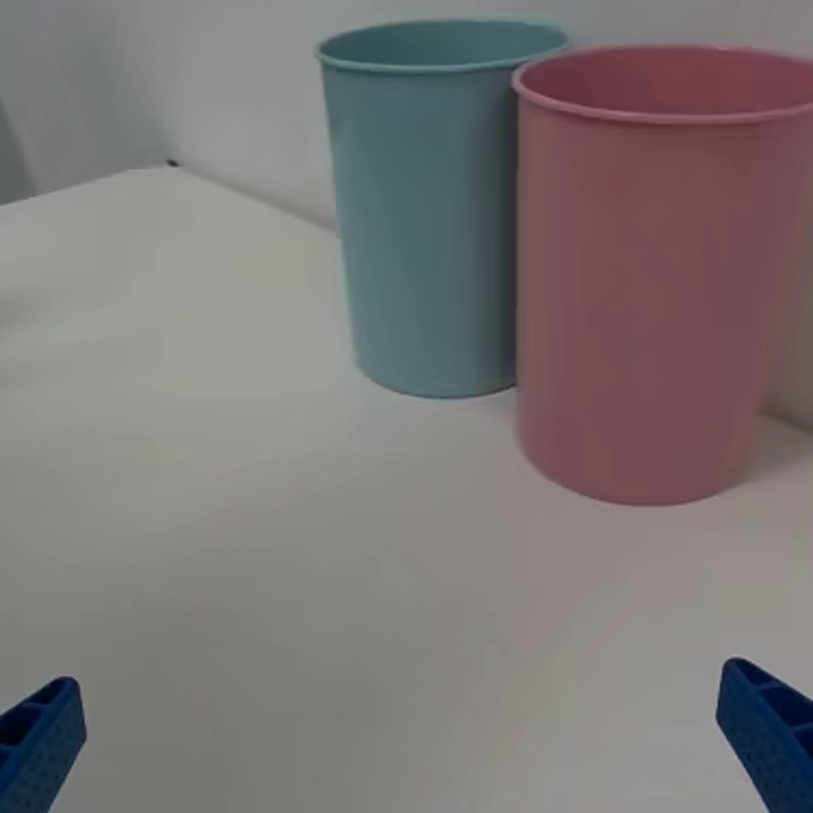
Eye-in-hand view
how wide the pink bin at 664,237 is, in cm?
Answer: Maybe 14.3 centimeters.
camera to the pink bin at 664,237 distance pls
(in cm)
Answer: Depth: 40.2 centimeters.
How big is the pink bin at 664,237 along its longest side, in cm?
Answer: That's around 26.2 centimeters.
